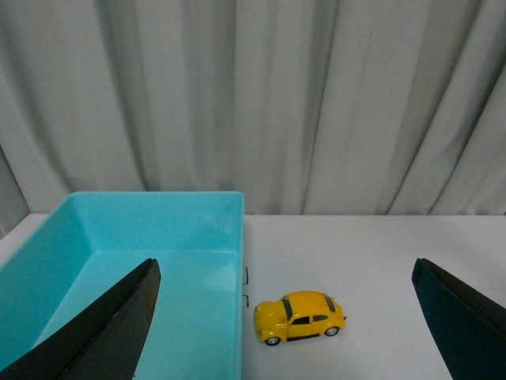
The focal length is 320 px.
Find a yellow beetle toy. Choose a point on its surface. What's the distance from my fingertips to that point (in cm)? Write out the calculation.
Where the fingertips would meet: pixel (280, 261), depth ≈ 10.2 cm
Yellow beetle toy: pixel (299, 317), depth ≈ 34.3 cm
Ahead = object depth − fingertip depth = 34.3 − 10.2 = 24.1 cm
Right of the fingertips ≈ 4.2 cm
Down from the fingertips ≈ 11.2 cm
Distance = √(ahead² + right² + down²) = √(24.1² + 4.2² + 11.2²) = 26.9 cm
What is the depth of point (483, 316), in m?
0.074
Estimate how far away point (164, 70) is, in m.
0.421
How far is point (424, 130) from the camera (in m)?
0.487
